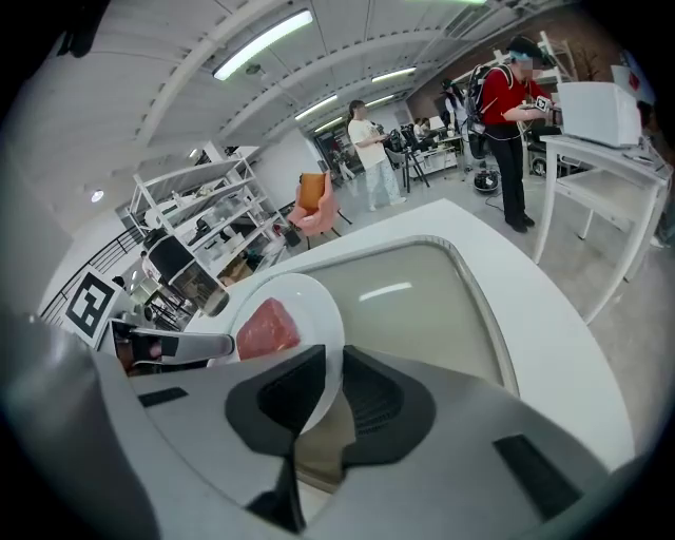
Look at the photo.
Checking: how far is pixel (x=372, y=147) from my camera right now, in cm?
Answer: 180.9 cm
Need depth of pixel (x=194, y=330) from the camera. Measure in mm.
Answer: 355 mm
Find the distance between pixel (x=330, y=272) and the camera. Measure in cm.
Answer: 25.8 cm
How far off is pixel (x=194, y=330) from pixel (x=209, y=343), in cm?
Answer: 37.6 cm
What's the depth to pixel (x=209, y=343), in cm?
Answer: 13.0 cm
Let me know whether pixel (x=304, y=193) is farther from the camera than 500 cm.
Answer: no
